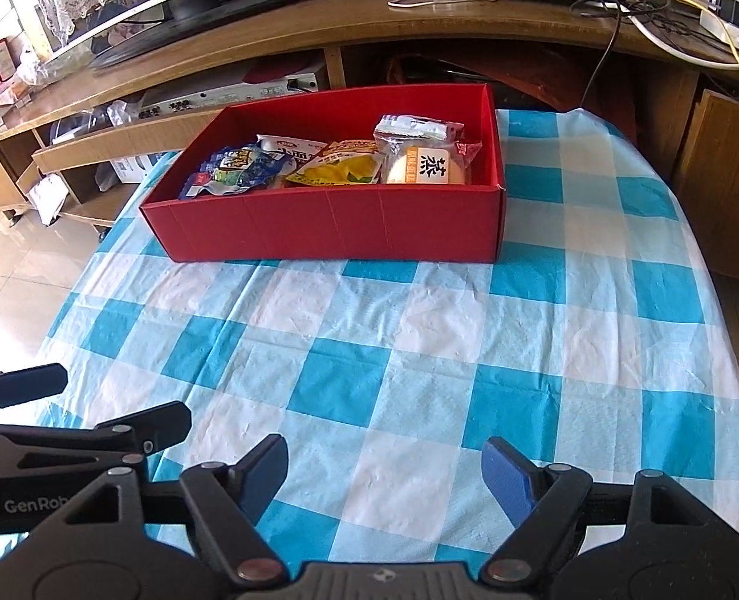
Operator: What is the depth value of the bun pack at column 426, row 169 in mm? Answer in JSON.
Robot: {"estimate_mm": 294}
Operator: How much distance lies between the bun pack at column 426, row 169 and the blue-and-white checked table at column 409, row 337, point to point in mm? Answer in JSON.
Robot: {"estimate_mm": 121}
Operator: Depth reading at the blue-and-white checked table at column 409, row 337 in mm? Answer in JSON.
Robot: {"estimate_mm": 277}
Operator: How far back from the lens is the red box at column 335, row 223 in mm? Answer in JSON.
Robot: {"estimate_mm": 300}
